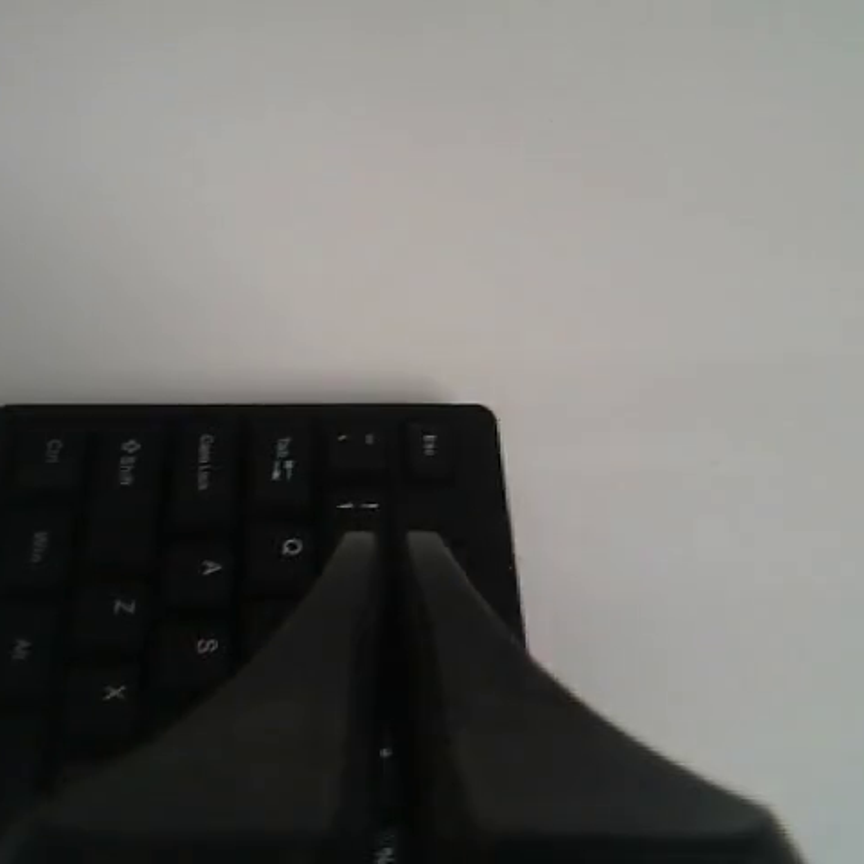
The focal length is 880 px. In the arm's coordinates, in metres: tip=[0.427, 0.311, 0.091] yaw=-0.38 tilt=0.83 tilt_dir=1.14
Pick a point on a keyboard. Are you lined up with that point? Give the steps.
Keyboard: pixel (130, 542)
Where the gripper would land if lowered vertically: (349, 735)
Offset right in the picture ≈ -0.054 m
Offset up in the picture ≈ 0.041 m
Picture right, in the arm's axes = (cos(yaw), sin(yaw)) = (cos(-0.38), sin(-0.38)) = (0.929, -0.371)
Picture up, in the arm's axes = (-sin(yaw), cos(yaw)) = (0.371, 0.929)
Move = offset right * picture right + offset up * picture up = -0.054 * (0.929, -0.371) + 0.041 * (0.371, 0.929) = (-0.035, 0.058) m
New position = tip + move = (0.427, 0.311) + (-0.035, 0.058) = (0.392, 0.369) m
Length of the move = sqrt((-0.035)^2 + 0.058^2) = 0.068 m
Lined up (within 0.02 m)? 0.068 >= 0.02, so no
